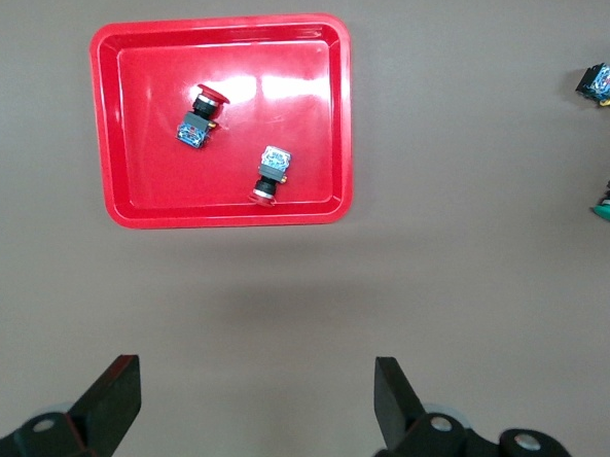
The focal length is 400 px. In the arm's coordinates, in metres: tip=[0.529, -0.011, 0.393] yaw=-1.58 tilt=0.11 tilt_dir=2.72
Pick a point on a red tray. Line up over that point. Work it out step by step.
Red tray: pixel (279, 66)
Going straight down, the gripper lands at: (288, 207)
Gap right in the image ≈ -0.011 m
Gap up in the image ≈ 0.188 m
Image right, in the arm's axes = (cos(yaw), sin(yaw)) = (cos(-1.58), sin(-1.58)) = (-0.009, -1.000)
Image up, in the arm's axes = (-sin(yaw), cos(yaw)) = (1.000, -0.009)
Move = gap right × image right + gap up × image up = -0.011 × (-0.009, -1.000) + 0.188 × (1.000, -0.009) = (0.188, 0.009) m
New position = tip + move = (0.529, -0.011) + (0.188, 0.009) = (0.717, -0.002) m
Length of the move = √(0.188² + 0.009²) = 0.188 m
Lined up to begin with (within 0.02 m)? 0.188 ≥ 0.02, so no
